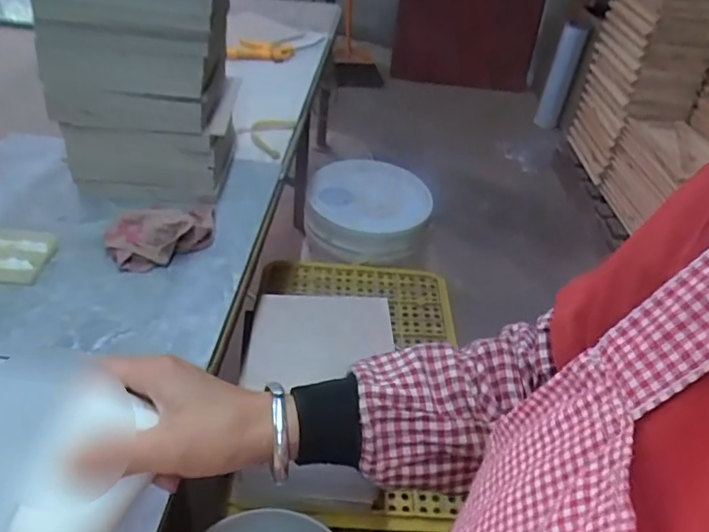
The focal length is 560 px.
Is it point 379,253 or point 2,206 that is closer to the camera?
point 2,206

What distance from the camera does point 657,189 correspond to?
168.6cm

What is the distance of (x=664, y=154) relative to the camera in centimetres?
171.6

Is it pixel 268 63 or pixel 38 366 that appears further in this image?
pixel 268 63

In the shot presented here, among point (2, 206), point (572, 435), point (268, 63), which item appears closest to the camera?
point (572, 435)

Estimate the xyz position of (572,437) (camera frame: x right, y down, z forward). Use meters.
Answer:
(0.078, 0.061, 0.199)

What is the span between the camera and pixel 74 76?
60.9 centimetres

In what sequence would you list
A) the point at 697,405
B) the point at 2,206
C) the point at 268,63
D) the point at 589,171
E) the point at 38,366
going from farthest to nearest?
the point at 589,171 > the point at 268,63 > the point at 2,206 > the point at 38,366 > the point at 697,405

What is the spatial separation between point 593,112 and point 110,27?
6.610 feet

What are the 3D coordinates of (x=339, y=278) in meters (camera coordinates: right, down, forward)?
(-0.032, 0.029, 1.242)

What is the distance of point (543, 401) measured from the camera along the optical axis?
8.96 inches

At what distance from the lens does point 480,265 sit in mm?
1745

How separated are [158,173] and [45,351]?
27.2cm

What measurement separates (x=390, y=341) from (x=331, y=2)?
4.128 ft

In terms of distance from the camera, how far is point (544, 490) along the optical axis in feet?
0.650

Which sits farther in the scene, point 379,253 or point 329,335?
point 379,253

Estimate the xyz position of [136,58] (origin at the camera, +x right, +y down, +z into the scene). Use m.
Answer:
(-0.232, -0.221, 0.597)

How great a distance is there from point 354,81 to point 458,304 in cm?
158.0

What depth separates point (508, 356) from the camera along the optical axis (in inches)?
14.86

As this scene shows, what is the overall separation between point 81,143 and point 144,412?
45.0 centimetres

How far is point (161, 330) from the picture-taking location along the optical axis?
1.786ft

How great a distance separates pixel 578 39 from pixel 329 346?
2.185 m

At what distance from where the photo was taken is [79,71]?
605 mm
